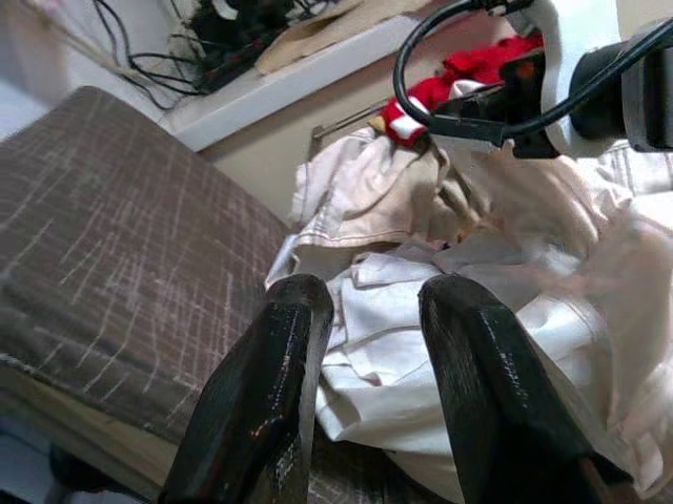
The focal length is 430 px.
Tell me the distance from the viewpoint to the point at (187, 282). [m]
Its depth is about 0.400 m.
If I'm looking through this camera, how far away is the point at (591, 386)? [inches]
That's 10.5 in.
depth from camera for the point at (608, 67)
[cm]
Depth: 18.1 cm.
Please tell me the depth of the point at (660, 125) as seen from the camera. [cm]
Roughly 17.7 cm from the viewpoint.
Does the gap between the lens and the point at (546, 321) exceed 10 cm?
Yes
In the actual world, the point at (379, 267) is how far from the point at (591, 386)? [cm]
I get 17.1 cm.
